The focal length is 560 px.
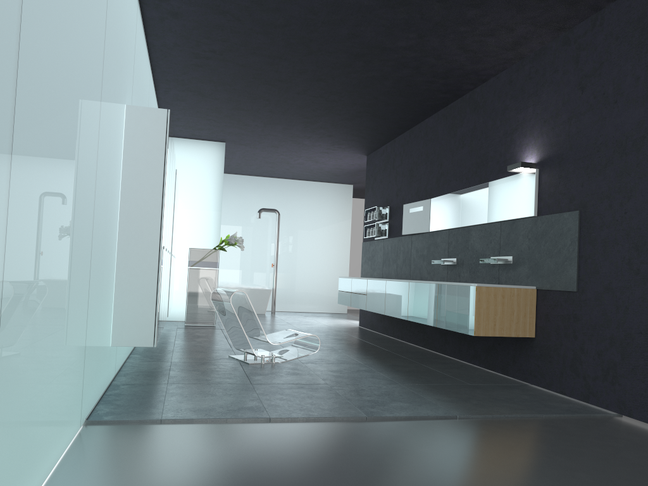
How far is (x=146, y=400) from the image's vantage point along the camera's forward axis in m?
4.58

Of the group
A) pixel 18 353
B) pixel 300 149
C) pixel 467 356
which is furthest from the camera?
pixel 300 149

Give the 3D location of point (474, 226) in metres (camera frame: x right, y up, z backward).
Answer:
(2.03, 0.38, -7.57)

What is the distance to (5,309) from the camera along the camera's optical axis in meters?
2.05

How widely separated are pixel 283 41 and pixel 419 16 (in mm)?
1641

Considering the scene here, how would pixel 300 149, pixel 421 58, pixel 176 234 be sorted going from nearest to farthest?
pixel 421 58 < pixel 176 234 < pixel 300 149

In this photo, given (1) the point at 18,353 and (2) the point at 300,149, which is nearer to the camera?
(1) the point at 18,353

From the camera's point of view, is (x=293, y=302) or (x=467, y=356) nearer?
(x=467, y=356)

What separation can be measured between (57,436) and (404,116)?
25.0ft

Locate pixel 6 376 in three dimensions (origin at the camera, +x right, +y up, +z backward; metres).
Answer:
(-1.19, -0.46, -2.11)

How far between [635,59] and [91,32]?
4467 mm

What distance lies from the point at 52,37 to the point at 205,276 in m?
8.55

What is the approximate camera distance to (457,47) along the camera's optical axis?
6.45m

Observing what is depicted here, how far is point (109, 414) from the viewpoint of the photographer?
411cm

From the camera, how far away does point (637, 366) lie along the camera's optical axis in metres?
4.75

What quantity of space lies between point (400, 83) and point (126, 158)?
414 cm

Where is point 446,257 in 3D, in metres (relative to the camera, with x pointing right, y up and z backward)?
(1.82, -0.04, -8.33)

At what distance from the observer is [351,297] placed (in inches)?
412

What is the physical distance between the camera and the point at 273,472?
3.14m

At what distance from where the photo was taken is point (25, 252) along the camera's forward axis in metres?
2.26

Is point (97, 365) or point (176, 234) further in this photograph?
point (176, 234)

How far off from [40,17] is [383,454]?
2988mm

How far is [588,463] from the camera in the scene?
11.7 feet
